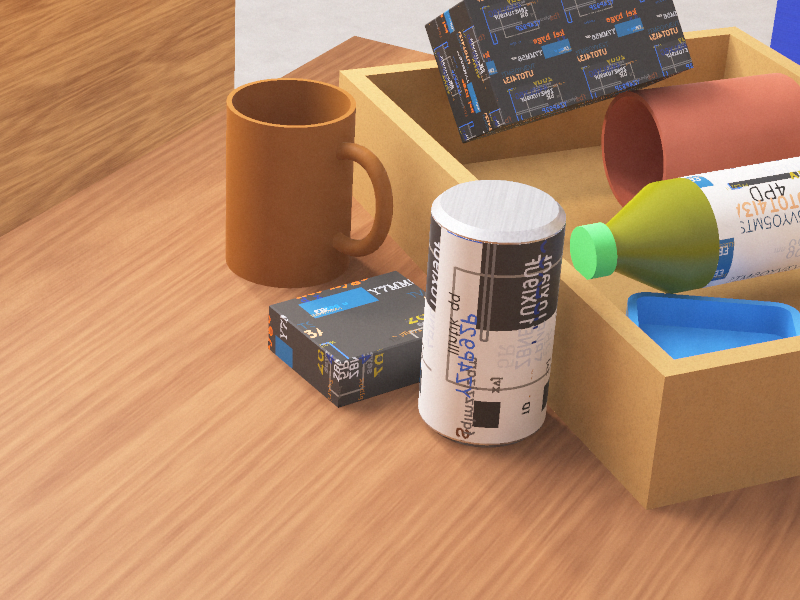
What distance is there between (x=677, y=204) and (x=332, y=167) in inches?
7.67

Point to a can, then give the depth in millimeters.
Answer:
(490, 311), 867 millimeters

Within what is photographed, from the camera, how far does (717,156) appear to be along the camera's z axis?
1103 millimetres

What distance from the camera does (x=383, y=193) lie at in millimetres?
1010

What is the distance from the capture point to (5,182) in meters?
1.273

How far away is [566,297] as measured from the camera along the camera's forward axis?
35.85 inches

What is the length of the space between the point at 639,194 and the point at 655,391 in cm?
19.6

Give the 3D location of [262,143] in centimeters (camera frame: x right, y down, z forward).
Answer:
(-7.7, -8.8, 100.7)

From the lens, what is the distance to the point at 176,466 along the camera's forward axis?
0.880m

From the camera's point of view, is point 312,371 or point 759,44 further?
point 759,44

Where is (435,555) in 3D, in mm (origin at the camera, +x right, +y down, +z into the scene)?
(16, 118, 828)

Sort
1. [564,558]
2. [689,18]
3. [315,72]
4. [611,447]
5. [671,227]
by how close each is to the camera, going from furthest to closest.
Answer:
[689,18] > [315,72] > [671,227] > [611,447] > [564,558]

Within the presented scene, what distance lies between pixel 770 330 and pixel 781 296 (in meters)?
0.054

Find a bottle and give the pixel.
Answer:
(700, 230)

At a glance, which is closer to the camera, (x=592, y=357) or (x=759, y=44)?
(x=592, y=357)

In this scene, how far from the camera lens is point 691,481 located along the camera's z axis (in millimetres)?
872

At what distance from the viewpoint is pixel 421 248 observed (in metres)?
1.072

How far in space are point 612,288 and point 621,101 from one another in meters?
0.140

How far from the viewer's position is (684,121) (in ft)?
3.599
